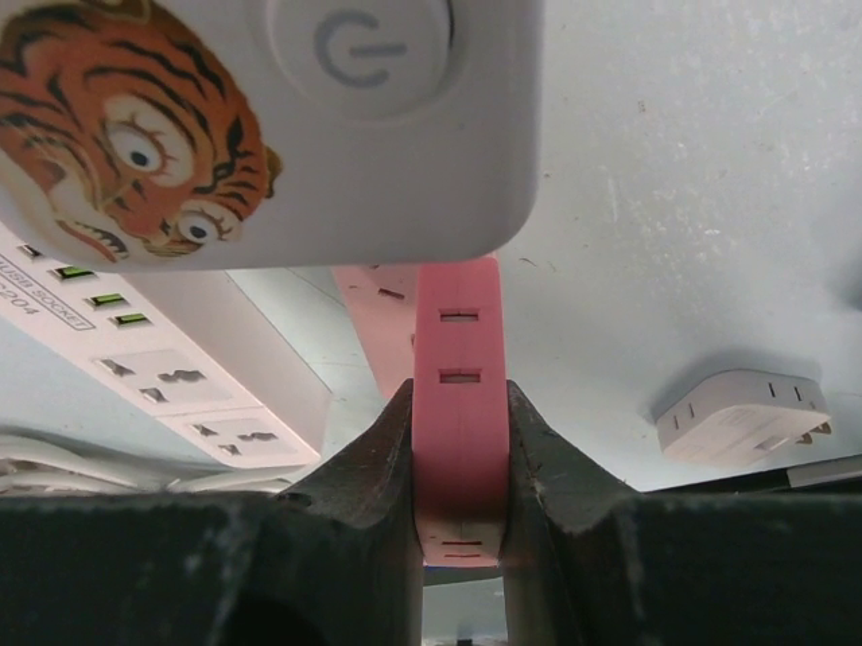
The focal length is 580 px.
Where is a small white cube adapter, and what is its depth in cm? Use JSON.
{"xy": [752, 409], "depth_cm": 23.8}
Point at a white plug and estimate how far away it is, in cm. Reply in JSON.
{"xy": [164, 333], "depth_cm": 17.3}
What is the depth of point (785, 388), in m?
0.242
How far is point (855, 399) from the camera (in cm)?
26.2
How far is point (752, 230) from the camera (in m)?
0.176
